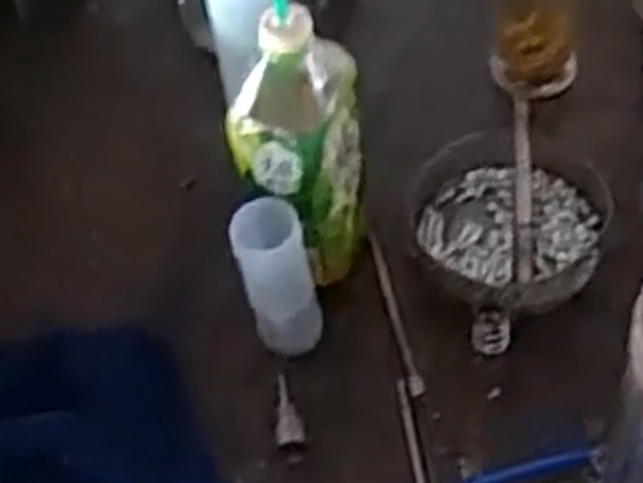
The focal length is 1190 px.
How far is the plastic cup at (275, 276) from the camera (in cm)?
78.5
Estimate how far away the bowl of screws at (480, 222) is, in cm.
85.4
